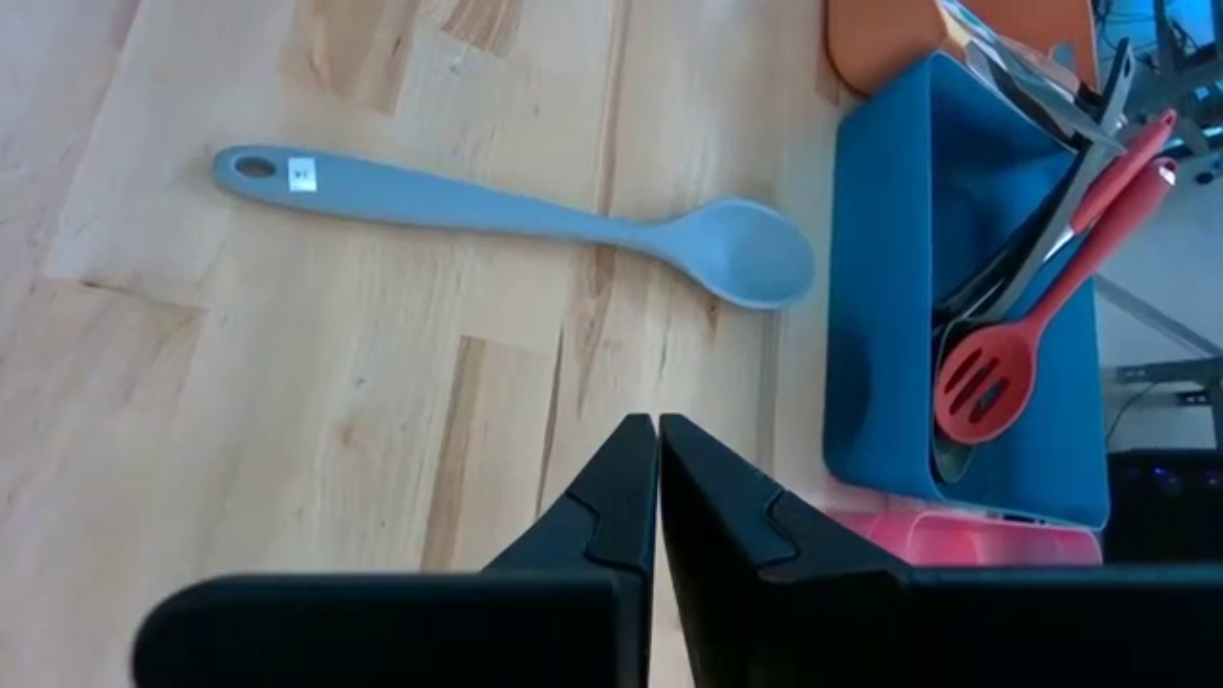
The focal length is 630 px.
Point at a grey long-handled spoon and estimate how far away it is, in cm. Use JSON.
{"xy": [740, 249], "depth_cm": 32.3}
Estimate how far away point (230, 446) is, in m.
0.204
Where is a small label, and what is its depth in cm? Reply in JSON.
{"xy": [302, 182], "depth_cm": 21.6}
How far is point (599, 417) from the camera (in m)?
0.279
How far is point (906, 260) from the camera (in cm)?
32.8
